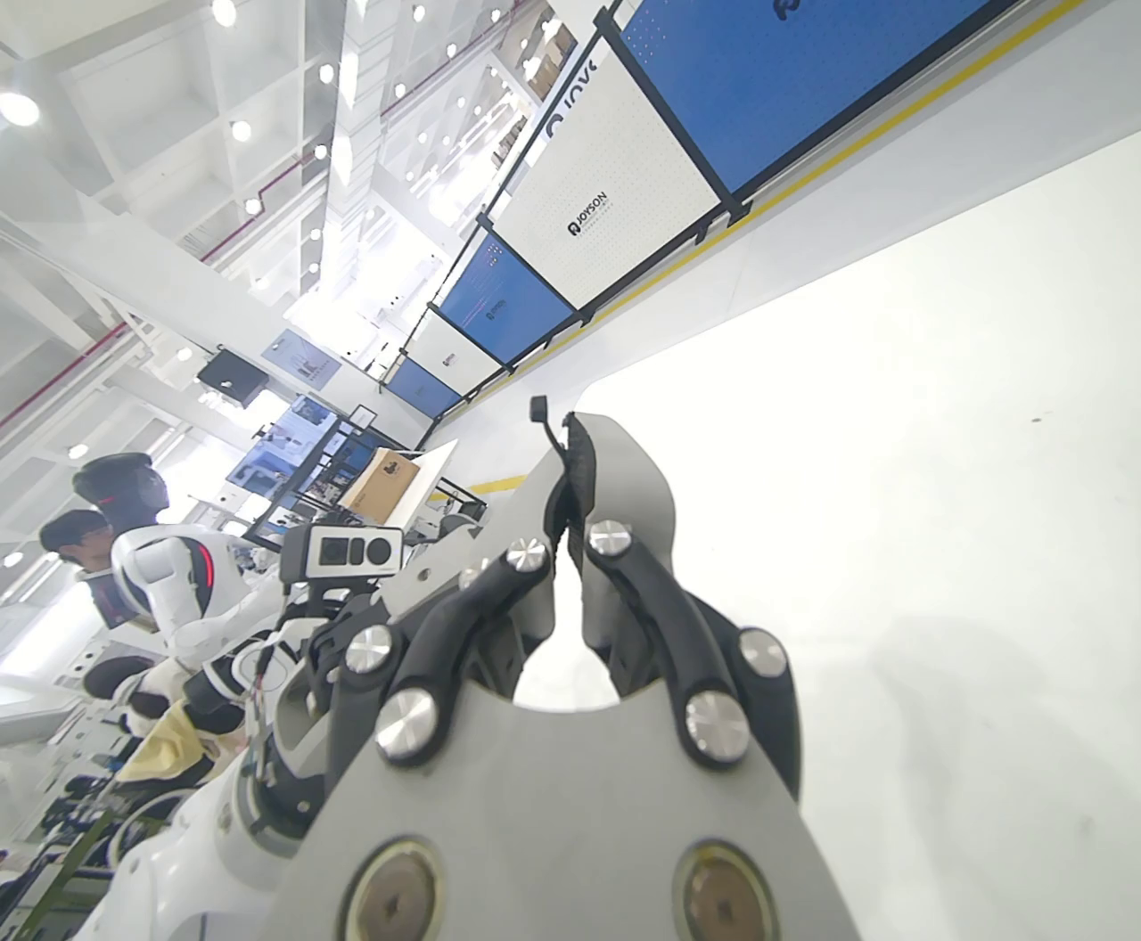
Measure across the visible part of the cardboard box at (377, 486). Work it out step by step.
True size ≈ 29.7 cm
Endpoints: (359, 515), (399, 455)
Size in pixels = √((399 − 359)² + (515 − 455)²) = 72 px
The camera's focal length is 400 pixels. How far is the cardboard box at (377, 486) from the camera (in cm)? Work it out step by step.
Depth = focal length × true size ÷ size in pixels = 400 × 29.7 ÷ 72 = 165.0 cm
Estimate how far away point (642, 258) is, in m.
2.690
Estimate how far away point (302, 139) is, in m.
4.081
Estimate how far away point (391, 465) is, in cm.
176.6
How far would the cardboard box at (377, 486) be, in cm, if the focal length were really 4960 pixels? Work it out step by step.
Depth = focal length × true size ÷ size in pixels = 4960 × 29.7 ÷ 72 = 2046.0 cm
